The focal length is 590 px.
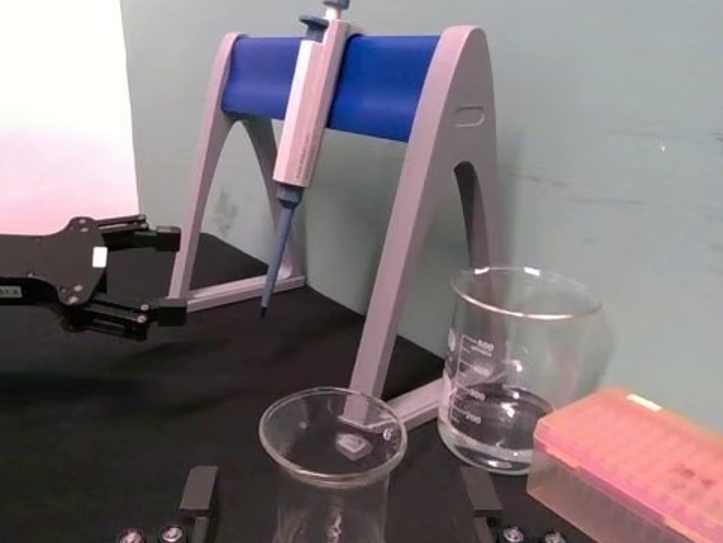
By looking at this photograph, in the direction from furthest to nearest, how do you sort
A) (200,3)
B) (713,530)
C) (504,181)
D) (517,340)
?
(200,3)
(504,181)
(517,340)
(713,530)

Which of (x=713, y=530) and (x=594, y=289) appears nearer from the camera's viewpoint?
(x=713, y=530)

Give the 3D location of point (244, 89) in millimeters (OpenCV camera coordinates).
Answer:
(-106, -164, 534)

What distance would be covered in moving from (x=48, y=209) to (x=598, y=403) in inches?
37.93

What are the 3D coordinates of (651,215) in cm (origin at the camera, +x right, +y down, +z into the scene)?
(18.1, -3.5, 38.8)

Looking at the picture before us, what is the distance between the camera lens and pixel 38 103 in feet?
3.120

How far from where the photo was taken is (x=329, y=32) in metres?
0.421

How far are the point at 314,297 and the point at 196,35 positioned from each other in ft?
1.365

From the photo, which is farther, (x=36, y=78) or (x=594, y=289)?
(x=36, y=78)

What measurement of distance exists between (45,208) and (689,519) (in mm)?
1037

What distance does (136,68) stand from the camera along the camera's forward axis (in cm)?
99.3

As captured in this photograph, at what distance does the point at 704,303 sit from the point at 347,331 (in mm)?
310

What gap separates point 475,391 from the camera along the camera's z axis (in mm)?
384

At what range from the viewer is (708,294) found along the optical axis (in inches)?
14.60

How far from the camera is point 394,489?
0.373 meters

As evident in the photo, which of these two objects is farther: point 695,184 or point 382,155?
point 382,155

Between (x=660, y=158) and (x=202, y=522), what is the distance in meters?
0.350

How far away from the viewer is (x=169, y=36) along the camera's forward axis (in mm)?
873

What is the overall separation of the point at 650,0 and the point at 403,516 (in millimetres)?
338

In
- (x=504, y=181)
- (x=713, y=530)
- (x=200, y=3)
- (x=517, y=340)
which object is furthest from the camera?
(x=200, y=3)

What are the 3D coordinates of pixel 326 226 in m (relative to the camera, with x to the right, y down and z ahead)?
(-0.039, -0.049, 0.655)

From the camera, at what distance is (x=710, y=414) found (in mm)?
381

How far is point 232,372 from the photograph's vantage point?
0.494 metres
